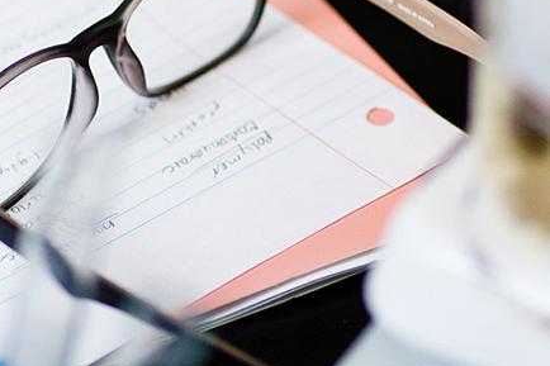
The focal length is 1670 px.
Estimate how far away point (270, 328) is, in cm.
43.3
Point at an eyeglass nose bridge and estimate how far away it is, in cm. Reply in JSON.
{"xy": [115, 51], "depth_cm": 49.7}
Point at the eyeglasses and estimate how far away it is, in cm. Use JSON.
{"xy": [150, 69], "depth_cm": 51.6}
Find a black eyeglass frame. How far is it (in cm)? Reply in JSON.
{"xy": [137, 82], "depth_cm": 50.0}
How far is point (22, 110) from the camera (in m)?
0.499
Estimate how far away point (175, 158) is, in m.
0.479
